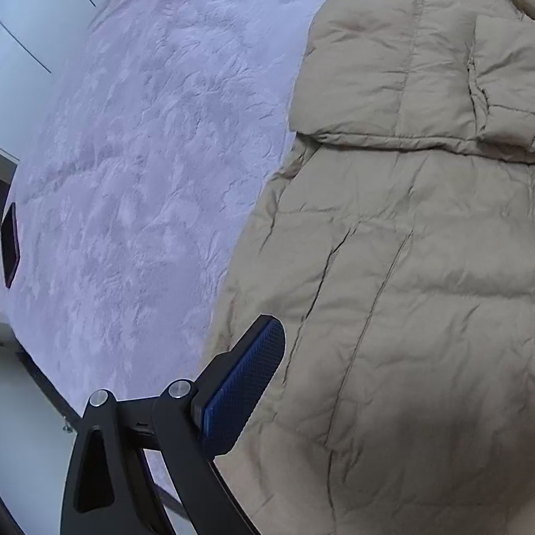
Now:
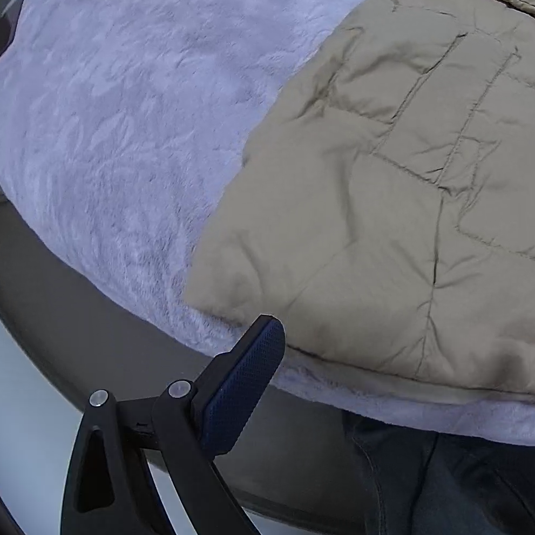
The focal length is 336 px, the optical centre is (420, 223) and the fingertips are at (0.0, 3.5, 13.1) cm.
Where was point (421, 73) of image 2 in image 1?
[296, 327]
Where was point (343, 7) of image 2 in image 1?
[235, 231]
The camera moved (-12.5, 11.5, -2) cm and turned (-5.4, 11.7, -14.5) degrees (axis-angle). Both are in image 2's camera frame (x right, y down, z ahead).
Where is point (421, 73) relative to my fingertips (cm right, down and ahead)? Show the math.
Same point in image 1: (296, 327)
Lens distortion: noticeable, but triangulation still works here
With the camera's turn undone = (296, 327) rotated by (5.4, -11.7, 14.5) degrees = (194, 257)
Shift in x = 194 - 421 = -227 px
Pixels from centre = 194 - 420 = -226 px
Depth = (focal length * move right - pixels from centre * move ahead) / shift = (336 * (-12.5) - (-226) * (-2)) / (-227) = (-4200 - 452) / (-227) = -4652 / (-227) = 20.5 cm
Right of the camera ≈ 0.1 cm
Down from the camera ≈ -9.9 cm
From the fingertips = (right, down, depth) - fingertips = (0.1, -9.9, 20.5) - (0.0, 3.5, 13.1) = (0.1, -13.4, 7.4) cm
Between the fingers? no
